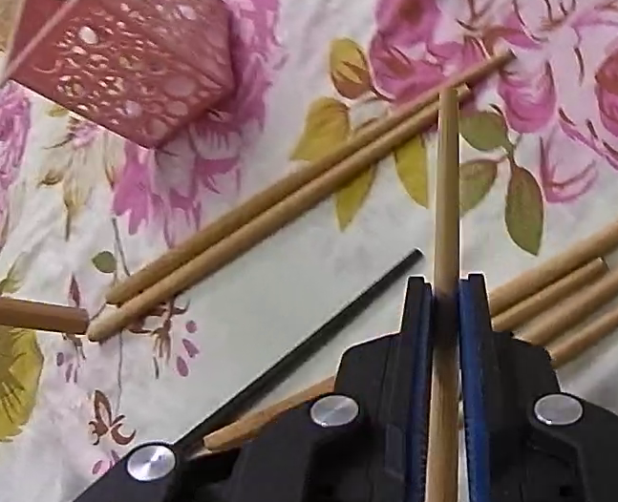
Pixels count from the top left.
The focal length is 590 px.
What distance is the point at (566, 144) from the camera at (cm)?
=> I'd say 18.0 cm.
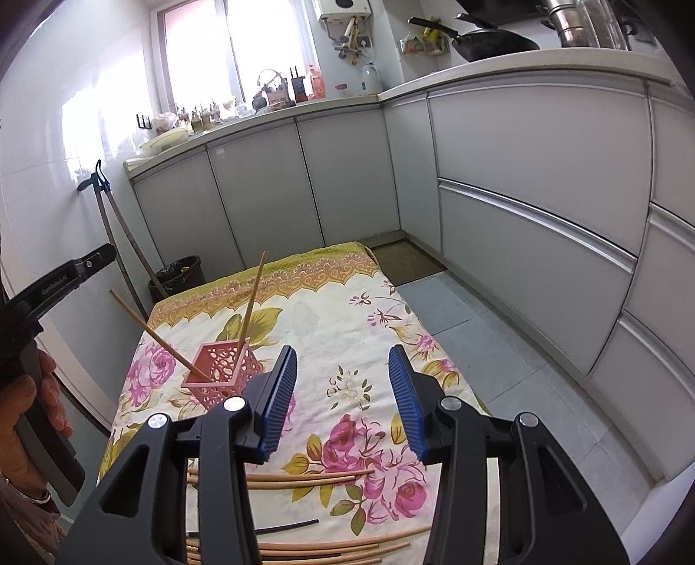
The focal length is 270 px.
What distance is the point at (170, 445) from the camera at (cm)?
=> I'd say 5.6 cm.
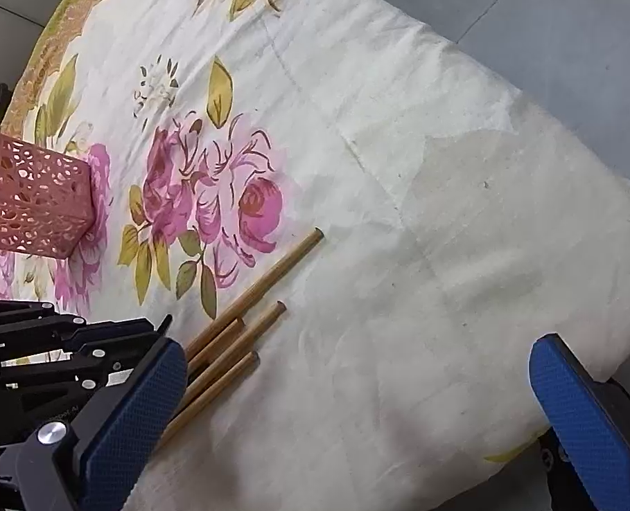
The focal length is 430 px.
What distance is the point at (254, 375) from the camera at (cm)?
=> I'd say 21.0 cm.
